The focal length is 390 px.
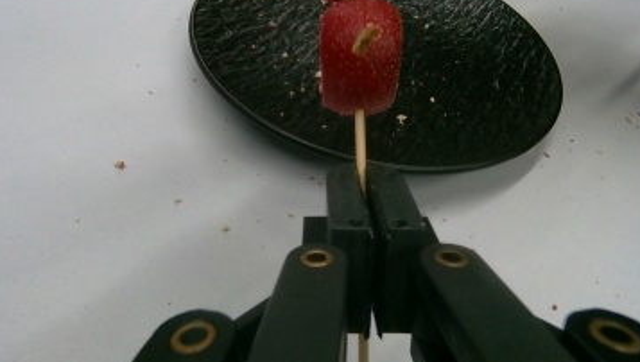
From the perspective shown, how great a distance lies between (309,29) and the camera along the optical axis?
23.1 cm

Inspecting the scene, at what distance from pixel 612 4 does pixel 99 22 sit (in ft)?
1.332

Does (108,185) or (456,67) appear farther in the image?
(456,67)

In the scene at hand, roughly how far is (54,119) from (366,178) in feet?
0.521

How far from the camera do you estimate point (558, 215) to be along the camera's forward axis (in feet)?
0.601

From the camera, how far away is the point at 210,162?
17.5 centimetres

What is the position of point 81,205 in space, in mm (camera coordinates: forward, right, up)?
(155, -95, -10)

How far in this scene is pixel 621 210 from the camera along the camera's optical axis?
0.191 meters

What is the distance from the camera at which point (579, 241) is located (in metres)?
0.176

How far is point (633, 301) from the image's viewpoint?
0.160 meters

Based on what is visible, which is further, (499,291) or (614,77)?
(614,77)

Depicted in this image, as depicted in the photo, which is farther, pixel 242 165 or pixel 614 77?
pixel 614 77

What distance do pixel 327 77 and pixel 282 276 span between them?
0.172 ft

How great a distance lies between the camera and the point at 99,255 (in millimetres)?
143

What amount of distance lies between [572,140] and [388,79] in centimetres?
17.6

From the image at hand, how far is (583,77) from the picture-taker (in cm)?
25.9

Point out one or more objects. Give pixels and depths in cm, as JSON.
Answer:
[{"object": "thin wooden skewer", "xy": [359, 142], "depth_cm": 9.9}, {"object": "black plate", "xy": [479, 74], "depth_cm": 22.5}]

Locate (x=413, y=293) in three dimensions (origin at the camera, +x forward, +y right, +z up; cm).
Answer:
(7.7, 1.8, -2.2)
